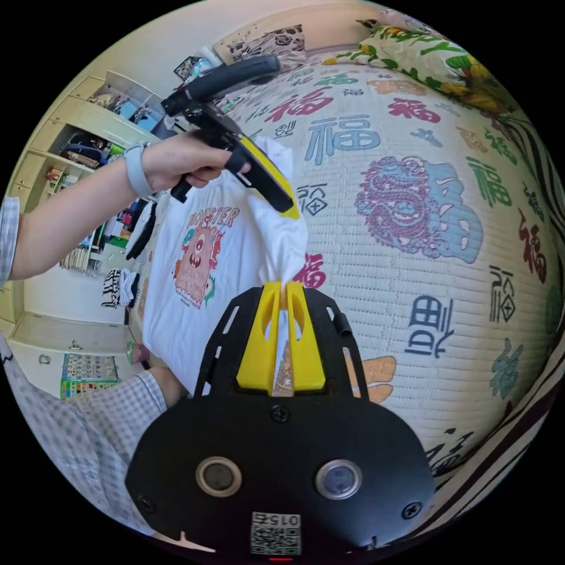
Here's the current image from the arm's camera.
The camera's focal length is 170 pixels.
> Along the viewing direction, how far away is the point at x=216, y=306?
~37.4cm.
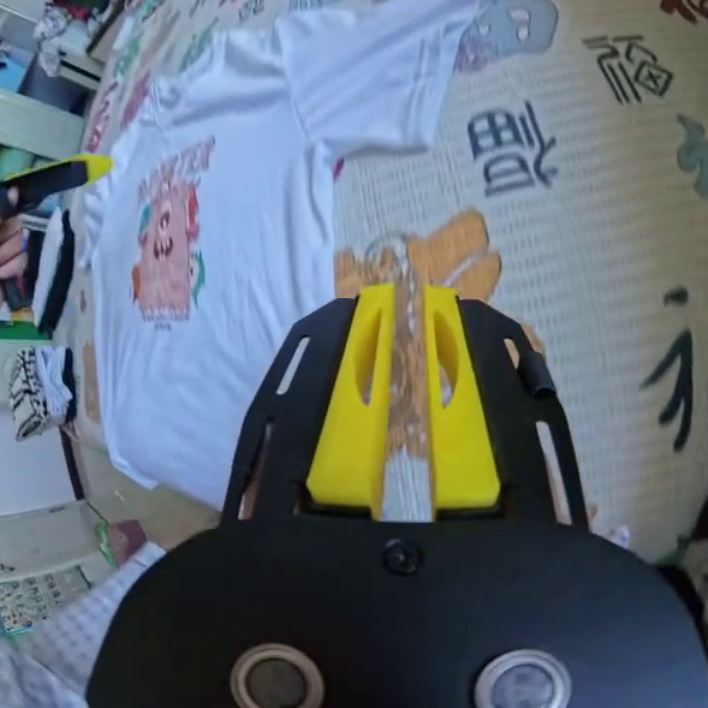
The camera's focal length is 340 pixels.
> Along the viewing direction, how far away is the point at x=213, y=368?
~47.5cm.
